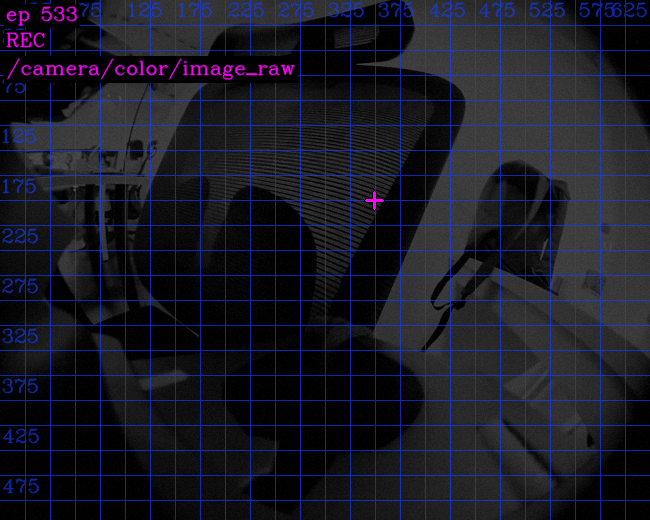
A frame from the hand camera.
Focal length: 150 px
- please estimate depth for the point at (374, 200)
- 5.3 inches.
